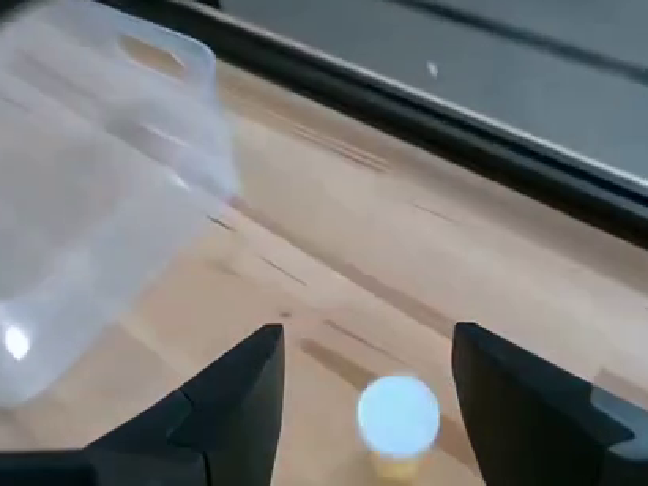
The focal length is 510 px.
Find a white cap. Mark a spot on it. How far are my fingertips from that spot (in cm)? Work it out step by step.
Where the fingertips would meet: at (380, 342), depth ≈ 10.9 cm
White cap: at (399, 407), depth ≈ 16.3 cm
Forward = object depth − fingertip depth = 16.3 − 10.9 = 5.4 cm
Right of the fingertips ≈ 1.1 cm
Down from the fingertips ≈ 3.0 cm
Straight-line distance = √(forward² + right² + down²) = √(5.4² + 1.1² + 3.0²) = 6.3 cm
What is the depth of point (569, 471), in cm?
6.4
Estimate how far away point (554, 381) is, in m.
0.076
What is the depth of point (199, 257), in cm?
27.0
